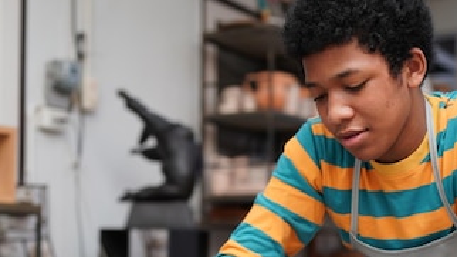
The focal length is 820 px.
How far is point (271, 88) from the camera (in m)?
4.105
